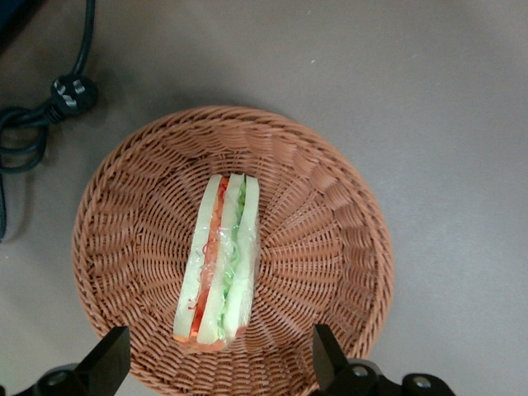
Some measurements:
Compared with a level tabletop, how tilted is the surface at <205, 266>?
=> 31°
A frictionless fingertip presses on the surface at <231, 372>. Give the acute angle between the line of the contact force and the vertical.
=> 41°
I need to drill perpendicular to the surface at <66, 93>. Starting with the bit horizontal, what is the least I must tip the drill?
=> 75°
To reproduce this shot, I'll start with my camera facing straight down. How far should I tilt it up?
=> 10°
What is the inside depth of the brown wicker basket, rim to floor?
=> 4.2 cm
